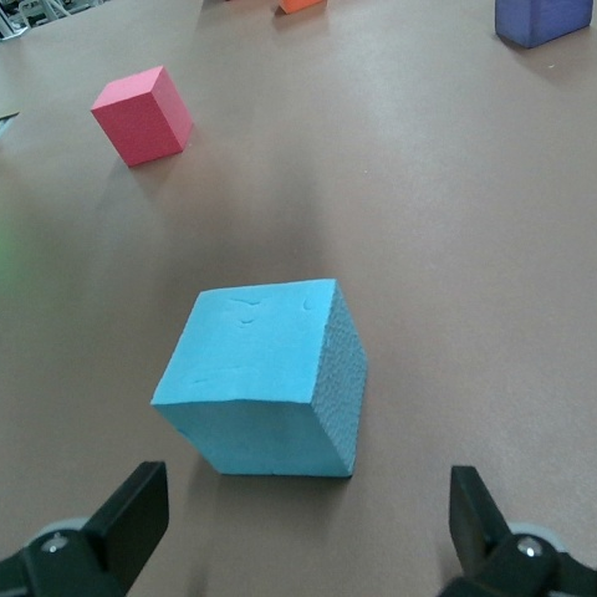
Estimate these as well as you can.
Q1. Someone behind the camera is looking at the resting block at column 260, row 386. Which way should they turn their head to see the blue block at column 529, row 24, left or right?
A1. Right.

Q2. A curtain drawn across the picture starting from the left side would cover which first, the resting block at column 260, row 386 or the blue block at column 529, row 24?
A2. The resting block.

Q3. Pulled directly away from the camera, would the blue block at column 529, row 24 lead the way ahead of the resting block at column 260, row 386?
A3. Yes.

